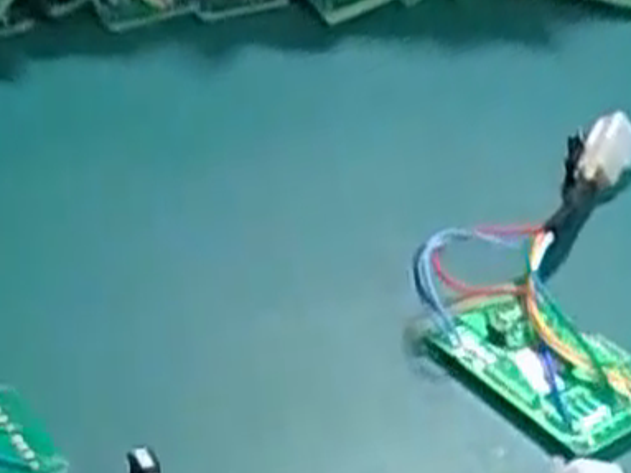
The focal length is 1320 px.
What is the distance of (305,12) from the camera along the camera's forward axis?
2.303ft

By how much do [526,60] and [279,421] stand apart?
0.347 metres

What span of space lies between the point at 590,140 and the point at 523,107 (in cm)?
9.2

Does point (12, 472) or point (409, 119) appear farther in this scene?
point (409, 119)

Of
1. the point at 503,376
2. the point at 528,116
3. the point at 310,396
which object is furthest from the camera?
the point at 310,396

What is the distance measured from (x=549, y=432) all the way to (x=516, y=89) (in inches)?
9.40

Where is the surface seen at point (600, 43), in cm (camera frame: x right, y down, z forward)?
(13.8, -9.4, 65.2)

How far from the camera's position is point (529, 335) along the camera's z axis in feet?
1.507

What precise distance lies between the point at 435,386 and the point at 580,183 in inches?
4.74

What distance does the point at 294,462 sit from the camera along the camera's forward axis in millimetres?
868

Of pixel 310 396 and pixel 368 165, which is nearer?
pixel 368 165

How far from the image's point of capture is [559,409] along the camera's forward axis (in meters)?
0.433

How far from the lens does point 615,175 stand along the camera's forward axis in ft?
1.770

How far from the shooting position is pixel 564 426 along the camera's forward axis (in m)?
0.426

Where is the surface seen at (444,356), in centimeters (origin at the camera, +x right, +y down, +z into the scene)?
(4.4, 4.1, 45.5)

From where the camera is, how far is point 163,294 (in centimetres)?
82.3

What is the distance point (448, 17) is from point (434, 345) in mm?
269

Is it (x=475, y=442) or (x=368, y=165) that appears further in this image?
(x=368, y=165)

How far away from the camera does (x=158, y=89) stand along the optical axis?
26.10 inches

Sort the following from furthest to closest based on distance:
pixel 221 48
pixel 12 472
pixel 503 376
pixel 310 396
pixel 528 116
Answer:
pixel 310 396, pixel 221 48, pixel 528 116, pixel 503 376, pixel 12 472

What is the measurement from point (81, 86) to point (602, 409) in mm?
335

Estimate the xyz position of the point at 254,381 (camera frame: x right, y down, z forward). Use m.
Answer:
(-0.039, 0.092, 0.838)

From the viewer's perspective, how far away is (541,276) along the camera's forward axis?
489 mm
